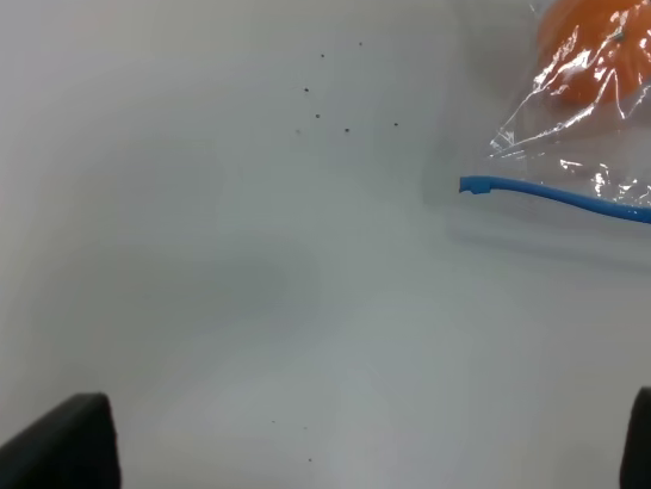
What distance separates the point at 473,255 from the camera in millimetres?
404

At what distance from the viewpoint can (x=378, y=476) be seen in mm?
335

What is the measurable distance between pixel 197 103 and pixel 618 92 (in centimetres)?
27.2

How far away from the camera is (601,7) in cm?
45.1

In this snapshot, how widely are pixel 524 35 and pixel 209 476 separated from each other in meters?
0.364

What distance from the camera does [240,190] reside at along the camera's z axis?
1.389ft

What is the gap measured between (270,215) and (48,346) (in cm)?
13.4

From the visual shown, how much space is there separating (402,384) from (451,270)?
7.5cm

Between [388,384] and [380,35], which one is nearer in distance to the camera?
[388,384]

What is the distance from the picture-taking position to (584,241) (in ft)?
1.353

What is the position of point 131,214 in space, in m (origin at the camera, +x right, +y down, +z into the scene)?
(-0.108, -0.017, 0.412)

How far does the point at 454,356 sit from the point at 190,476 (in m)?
0.142

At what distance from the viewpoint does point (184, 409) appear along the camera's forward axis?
0.351 metres

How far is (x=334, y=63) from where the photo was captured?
1.595ft

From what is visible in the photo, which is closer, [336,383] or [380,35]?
[336,383]

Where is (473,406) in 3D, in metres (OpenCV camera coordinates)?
(0.074, 0.080, 0.355)

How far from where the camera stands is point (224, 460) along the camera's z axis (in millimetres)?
338

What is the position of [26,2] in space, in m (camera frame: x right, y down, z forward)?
(-0.201, -0.162, 0.505)

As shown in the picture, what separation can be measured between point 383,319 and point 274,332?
0.057m

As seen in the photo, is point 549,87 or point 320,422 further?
point 549,87

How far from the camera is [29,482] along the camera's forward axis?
9.4 centimetres
